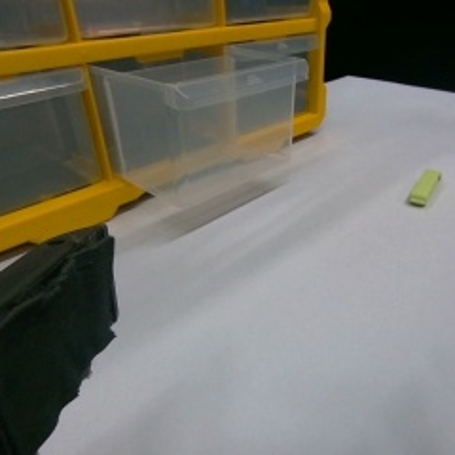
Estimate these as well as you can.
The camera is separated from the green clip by 34.1 centimeters.
